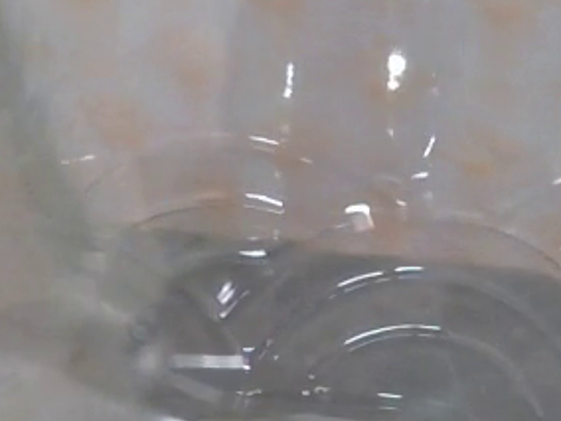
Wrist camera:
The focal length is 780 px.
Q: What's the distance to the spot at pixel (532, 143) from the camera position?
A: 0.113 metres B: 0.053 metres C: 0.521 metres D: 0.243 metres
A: C
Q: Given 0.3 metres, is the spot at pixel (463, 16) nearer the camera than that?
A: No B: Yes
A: A
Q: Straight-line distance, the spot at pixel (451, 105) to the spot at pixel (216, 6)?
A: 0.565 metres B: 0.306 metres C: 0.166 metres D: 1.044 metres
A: C
